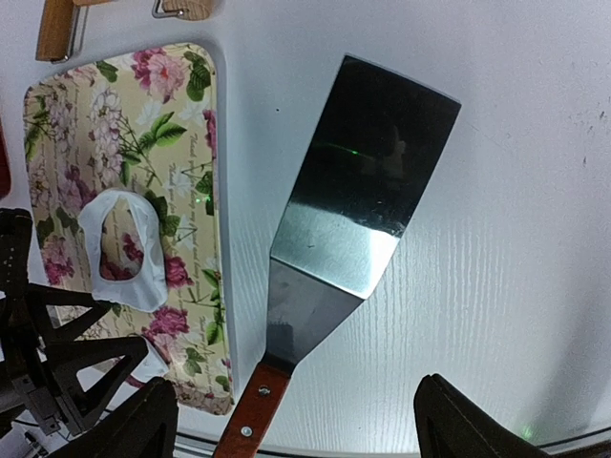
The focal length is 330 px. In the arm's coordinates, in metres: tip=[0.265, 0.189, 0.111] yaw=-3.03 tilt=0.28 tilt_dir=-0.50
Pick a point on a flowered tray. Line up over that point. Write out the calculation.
Flowered tray: at (126, 121)
Going straight down, the gripper lands at: (345, 257)
Error right in the image ≈ -0.157 m
Error up in the image ≈ 0.090 m
Image right, in the arm's axes = (cos(yaw), sin(yaw)) = (cos(-3.03), sin(-3.03)) = (-0.994, -0.111)
Image up, in the arm's axes = (-sin(yaw), cos(yaw)) = (0.111, -0.994)
Move = error right × image right + error up × image up = -0.157 × (-0.994, -0.111) + 0.090 × (0.111, -0.994) = (0.166, -0.072) m
Target = tip + move = (0.265, 0.189) + (0.166, -0.072) = (0.431, 0.117) m
Length of the move = √(0.166² + (-0.072)²) = 0.181 m
Lined up before moving (within 0.02 m)? 0.181 ≥ 0.02, so no
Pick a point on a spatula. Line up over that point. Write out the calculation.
Spatula: at (385, 124)
Going straight down, the gripper lands at: (345, 257)
Error right in the image ≈ 0.020 m
Error up in the image ≈ 0.081 m
Image right, in the arm's axes = (cos(yaw), sin(yaw)) = (cos(-3.03), sin(-3.03)) = (-0.994, -0.111)
Image up, in the arm's axes = (-sin(yaw), cos(yaw)) = (0.111, -0.994)
Move = error right × image right + error up × image up = 0.020 × (-0.994, -0.111) + 0.081 × (0.111, -0.994) = (-0.011, -0.083) m
Target = tip + move = (0.265, 0.189) + (-0.011, -0.083) = (0.254, 0.106) m
Length of the move = √((-0.011)² + (-0.083)²) = 0.084 m
Lined up before moving (within 0.02 m)? 0.084 ≥ 0.02, so no
